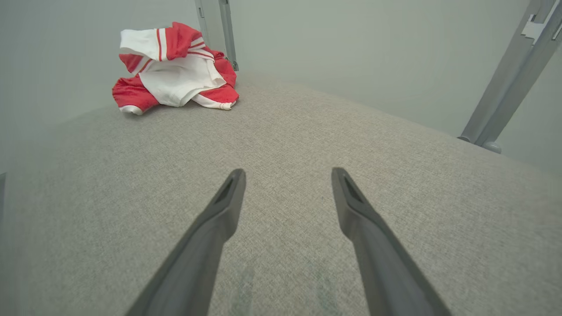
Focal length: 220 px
Input: For this photo, is point (x=247, y=145) or point (x=305, y=281) closer to the camera?
Output: Point (x=305, y=281).
Input: What's the distance from my viewpoint to point (x=448, y=275)?
Output: Roughly 13.7cm.
Input: What depth does the camera see point (x=40, y=204) at?
Output: Roughly 20.3cm.
Input: How far into the scene is point (x=189, y=284), counting from the camera?
Output: Roughly 5.8cm.
Input: What's the depth of point (x=257, y=130) in this frame?
Output: Roughly 27.5cm.
Input: Estimate the distance from the camera to point (x=199, y=197).
Output: Roughly 19.4cm.
